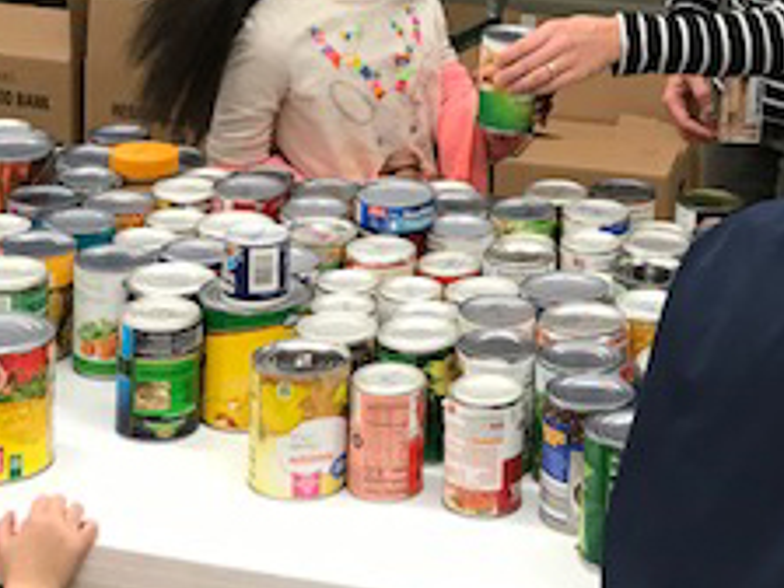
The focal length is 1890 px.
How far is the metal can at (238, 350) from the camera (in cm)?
169.9
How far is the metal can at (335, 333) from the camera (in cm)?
164.7
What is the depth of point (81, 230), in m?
1.89
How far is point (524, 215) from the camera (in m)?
2.04
